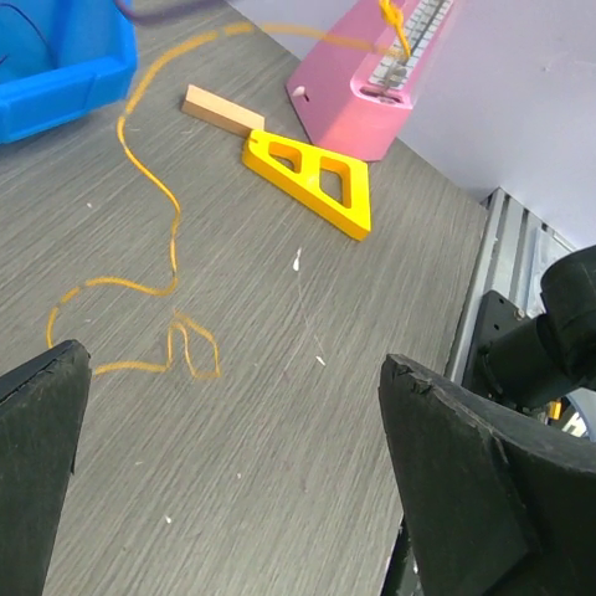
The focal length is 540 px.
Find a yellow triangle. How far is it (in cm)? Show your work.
Pixel: (297, 179)
Endpoints: (253, 129), (369, 207)
Apparent size = √((369 - 253)² + (207 - 129)²) = 140 px
Physical size ≈ 12.6 cm
Depth = focal length · physical size / apparent size = 540 · 12.6 / 140 = 48.6 cm
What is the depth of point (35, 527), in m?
0.112
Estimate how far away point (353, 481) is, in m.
0.342
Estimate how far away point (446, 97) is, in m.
0.627
